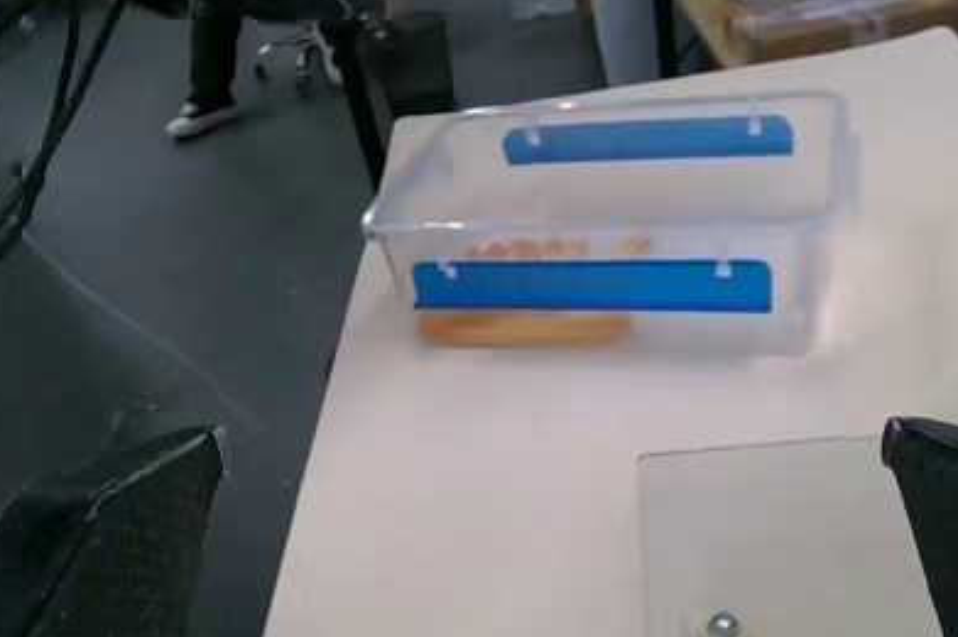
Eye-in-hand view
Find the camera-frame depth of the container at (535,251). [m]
Estimated at 0.393 m.
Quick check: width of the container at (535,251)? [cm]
I'd say 19.7 cm.
